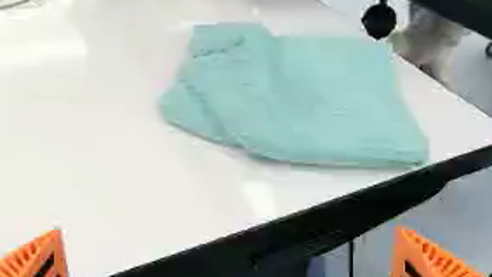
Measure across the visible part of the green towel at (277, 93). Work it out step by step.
Physical size ≈ 21.9 cm
Edges: (177, 80), (408, 111)
Apparent size = √((408 − 177)² + (111 − 80)²) = 233 px
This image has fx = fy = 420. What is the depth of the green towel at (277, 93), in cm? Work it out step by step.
Distance = focal length × physical size ÷ apparent size = 420 × 21.9 ÷ 233 = 39.5 cm
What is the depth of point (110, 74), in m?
0.446
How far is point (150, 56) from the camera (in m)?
0.473
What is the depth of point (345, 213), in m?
0.323
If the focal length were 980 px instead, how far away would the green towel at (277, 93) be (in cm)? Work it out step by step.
Distance = focal length × physical size ÷ apparent size = 980 × 21.9 ÷ 233 = 92.1 cm
